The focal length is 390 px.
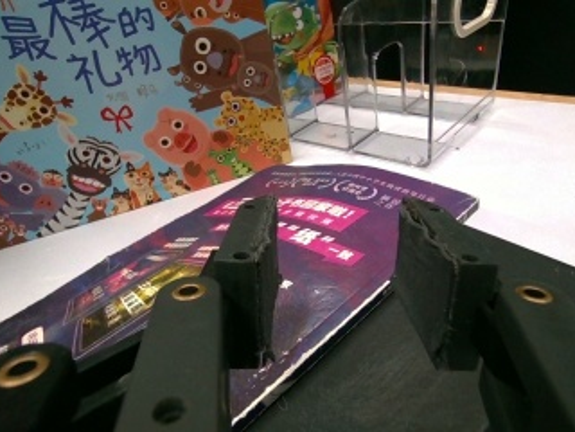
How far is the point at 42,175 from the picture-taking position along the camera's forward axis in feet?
1.05

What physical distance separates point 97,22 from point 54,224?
0.17 metres

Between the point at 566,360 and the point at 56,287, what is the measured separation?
30.8cm

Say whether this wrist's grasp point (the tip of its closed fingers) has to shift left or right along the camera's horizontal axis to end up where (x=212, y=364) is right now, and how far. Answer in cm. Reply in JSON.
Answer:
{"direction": "left", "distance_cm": 2.5}

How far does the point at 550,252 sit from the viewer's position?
219 mm

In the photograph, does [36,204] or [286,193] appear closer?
[286,193]

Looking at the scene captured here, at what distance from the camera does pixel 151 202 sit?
1.167ft

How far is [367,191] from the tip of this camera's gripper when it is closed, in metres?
0.12

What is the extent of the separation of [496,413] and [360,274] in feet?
0.33

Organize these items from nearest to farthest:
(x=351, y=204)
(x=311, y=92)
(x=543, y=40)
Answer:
(x=351, y=204), (x=311, y=92), (x=543, y=40)

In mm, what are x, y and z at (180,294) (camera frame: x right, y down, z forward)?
(-20, 14, 73)

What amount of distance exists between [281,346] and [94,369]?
89 millimetres

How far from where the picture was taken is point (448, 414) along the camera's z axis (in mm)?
122

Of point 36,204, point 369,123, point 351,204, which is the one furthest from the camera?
point 369,123

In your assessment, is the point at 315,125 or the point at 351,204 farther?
the point at 315,125

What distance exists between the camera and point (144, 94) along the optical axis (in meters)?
0.31

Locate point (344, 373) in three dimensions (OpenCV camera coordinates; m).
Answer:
(0.021, 0.057, 0.141)

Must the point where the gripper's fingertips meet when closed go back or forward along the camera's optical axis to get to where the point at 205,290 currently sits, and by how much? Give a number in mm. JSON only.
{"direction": "back", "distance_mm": 39}

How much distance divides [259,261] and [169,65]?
10.78 inches

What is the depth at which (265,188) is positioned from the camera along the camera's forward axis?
0.885 ft

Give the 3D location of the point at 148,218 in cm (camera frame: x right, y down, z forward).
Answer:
(-11.8, 0.2, 33.8)

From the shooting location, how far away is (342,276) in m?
0.17

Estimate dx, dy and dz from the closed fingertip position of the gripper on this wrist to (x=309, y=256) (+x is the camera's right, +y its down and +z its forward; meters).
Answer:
(-0.004, 0.013, 0.075)

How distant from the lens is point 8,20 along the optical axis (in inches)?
10.53

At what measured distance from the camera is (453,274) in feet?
0.24

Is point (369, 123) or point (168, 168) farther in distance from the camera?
point (369, 123)

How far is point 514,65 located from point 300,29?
1668 millimetres
